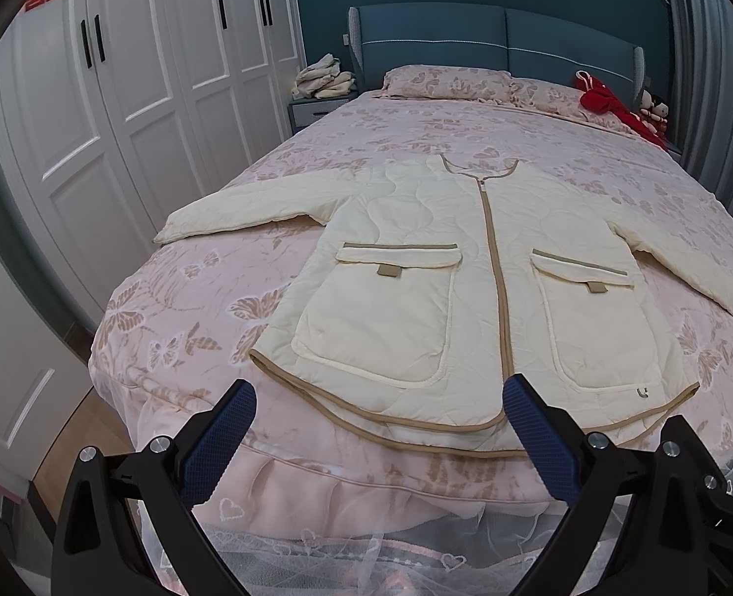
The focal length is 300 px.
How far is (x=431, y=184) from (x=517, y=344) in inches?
14.19

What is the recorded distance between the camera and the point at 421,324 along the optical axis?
0.995 ft

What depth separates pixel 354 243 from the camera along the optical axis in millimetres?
417

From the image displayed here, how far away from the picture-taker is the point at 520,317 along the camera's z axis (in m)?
0.299

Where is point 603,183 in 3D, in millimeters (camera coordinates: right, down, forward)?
(603, -290, 562)

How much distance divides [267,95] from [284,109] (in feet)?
0.698

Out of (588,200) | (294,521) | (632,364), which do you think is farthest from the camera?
(588,200)

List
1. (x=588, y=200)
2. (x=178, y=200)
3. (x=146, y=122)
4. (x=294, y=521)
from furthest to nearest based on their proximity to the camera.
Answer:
(x=178, y=200), (x=146, y=122), (x=588, y=200), (x=294, y=521)

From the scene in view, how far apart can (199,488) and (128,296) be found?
1.704 feet

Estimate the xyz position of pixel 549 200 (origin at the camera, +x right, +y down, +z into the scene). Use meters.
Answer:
(0.333, -0.178, 0.464)

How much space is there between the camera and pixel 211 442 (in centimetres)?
7.5

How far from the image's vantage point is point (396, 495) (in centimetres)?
21.8

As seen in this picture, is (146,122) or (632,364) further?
(146,122)

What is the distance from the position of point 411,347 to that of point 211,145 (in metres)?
1.448

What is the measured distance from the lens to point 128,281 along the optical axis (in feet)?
1.501

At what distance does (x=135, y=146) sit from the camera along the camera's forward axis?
804mm

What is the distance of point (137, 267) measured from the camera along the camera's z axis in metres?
0.958

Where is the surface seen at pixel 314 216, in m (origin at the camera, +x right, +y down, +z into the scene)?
(-0.085, -0.132, 0.479)

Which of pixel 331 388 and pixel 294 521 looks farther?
pixel 331 388

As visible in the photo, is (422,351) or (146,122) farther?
(146,122)

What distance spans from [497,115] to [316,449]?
50.60 inches

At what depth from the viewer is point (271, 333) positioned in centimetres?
30.6

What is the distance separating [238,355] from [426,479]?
9.35 inches
